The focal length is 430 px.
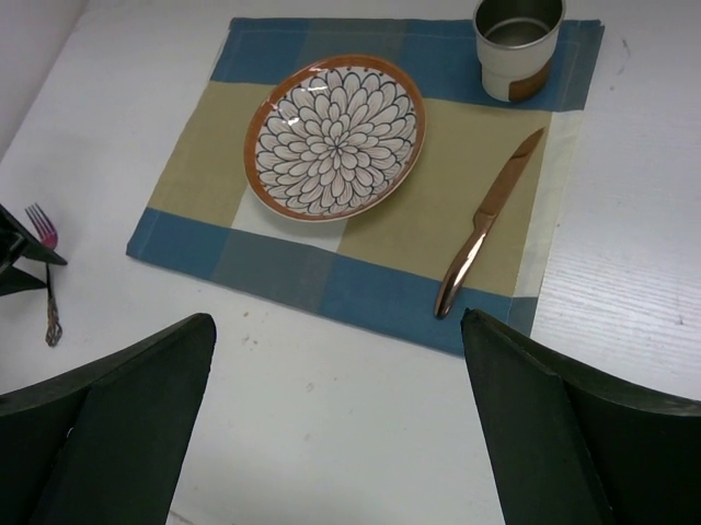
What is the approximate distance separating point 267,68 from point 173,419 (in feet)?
1.77

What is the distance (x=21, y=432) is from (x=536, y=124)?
18.22 inches

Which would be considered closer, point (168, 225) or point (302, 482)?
point (302, 482)

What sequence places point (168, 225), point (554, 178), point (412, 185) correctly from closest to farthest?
point (554, 178)
point (412, 185)
point (168, 225)

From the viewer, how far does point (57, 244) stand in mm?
582

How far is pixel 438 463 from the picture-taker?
36.7 cm

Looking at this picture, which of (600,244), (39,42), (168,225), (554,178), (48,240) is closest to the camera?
(600,244)

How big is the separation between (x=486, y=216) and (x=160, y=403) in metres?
0.36

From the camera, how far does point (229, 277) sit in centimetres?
48.0

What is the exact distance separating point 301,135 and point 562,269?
316 millimetres

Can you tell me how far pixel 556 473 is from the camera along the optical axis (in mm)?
81

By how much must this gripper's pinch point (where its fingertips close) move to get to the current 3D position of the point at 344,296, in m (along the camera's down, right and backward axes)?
(0.012, -0.003, -0.285)

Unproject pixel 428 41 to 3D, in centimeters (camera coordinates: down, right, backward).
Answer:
(-26.1, 8.8, -49.8)

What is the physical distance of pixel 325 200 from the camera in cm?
46.5

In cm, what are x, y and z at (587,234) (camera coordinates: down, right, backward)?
(-2.8, 21.0, -38.5)

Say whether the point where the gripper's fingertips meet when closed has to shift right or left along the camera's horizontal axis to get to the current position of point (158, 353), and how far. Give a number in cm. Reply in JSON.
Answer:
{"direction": "left", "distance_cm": 4.3}

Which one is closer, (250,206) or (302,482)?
(302,482)

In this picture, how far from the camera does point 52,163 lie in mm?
637

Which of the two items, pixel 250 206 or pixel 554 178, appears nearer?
pixel 554 178

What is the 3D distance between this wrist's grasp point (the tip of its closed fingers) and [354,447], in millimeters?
283

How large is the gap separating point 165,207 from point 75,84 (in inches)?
13.00

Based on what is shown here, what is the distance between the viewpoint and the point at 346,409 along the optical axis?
0.40 metres

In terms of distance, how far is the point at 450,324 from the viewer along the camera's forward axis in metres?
0.40

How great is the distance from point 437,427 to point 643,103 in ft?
1.18

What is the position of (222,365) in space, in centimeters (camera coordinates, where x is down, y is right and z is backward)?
(10.6, -13.7, -45.5)

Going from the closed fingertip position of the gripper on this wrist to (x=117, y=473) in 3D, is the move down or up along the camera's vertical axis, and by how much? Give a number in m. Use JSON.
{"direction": "down", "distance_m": 0.024}

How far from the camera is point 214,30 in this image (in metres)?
0.62
